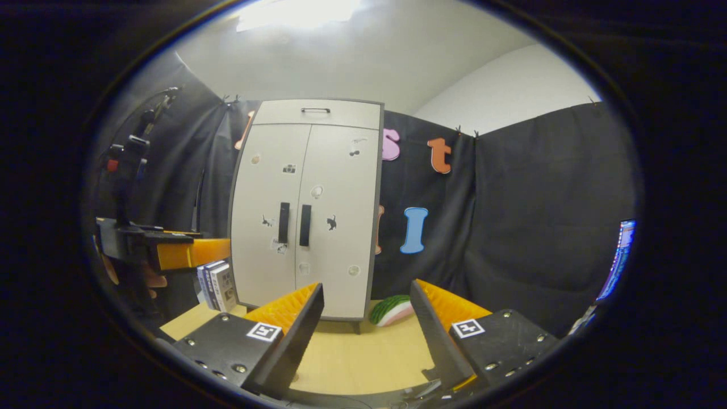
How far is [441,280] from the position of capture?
3.556 feet

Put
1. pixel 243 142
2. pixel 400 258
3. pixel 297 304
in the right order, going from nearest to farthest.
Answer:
pixel 297 304 → pixel 243 142 → pixel 400 258

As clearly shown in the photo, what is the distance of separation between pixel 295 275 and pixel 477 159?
4.598 ft

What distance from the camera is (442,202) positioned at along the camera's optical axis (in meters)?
1.091

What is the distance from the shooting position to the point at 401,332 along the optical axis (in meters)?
0.658

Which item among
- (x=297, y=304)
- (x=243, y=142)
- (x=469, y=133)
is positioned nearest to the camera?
(x=297, y=304)

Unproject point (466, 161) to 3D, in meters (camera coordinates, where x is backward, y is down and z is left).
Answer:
(-1.135, -0.393, -0.741)

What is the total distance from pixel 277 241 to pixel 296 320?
52.4 centimetres

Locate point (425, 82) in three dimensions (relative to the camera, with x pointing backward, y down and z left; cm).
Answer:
(-161.7, -175.4, -75.2)

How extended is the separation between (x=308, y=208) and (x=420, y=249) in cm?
77.7

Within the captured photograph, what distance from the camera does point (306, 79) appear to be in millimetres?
1653

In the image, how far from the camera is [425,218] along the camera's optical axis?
3.494 feet

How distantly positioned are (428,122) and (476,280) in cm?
127.6

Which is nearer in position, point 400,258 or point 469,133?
point 400,258

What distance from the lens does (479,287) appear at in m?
0.925

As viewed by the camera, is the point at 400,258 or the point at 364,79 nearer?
the point at 400,258

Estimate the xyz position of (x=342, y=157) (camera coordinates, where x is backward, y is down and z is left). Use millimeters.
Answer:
(-595, -197, 75)

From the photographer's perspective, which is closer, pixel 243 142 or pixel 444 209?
pixel 243 142

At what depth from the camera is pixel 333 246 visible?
0.577 metres

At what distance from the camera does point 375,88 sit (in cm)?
186.6

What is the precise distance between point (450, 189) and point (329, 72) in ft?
6.605

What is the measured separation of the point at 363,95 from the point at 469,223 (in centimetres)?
220.3

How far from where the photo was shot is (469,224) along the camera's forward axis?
3.649 feet
